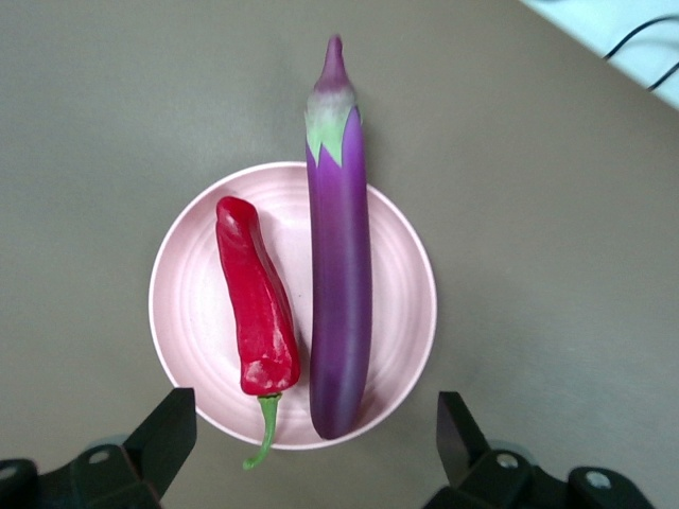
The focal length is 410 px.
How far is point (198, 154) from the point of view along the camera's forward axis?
12.10 inches

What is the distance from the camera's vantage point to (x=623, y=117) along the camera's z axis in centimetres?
29.2

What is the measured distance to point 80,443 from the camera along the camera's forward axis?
1.047 ft

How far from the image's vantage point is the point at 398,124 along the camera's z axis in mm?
299

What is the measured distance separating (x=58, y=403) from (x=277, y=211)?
9.03 inches

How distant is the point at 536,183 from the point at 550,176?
11mm

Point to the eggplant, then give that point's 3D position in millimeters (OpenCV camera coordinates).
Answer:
(340, 285), at (-2, 16, 252)

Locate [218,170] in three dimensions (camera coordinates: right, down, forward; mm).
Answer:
(-93, -67, 307)

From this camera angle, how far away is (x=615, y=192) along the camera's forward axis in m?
0.294

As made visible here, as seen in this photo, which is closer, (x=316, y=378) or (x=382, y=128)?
(x=316, y=378)

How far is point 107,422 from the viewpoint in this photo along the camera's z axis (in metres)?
0.317

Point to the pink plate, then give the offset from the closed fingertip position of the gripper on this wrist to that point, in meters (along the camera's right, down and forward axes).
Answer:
(190, 306), offset (-0.102, -0.027, 0.138)

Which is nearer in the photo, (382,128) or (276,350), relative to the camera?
(276,350)

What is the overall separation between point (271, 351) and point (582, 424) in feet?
0.771

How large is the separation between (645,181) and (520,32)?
0.140 metres

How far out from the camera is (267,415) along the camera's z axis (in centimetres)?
27.8

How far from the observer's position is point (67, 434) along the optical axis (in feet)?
1.047

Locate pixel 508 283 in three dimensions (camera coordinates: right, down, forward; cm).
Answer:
(12.1, 1.8, 30.0)

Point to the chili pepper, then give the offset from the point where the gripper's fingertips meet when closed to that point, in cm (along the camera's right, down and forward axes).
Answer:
[255, 306], offset (-4.7, -3.1, 10.4)

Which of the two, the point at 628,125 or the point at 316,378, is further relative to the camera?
the point at 628,125
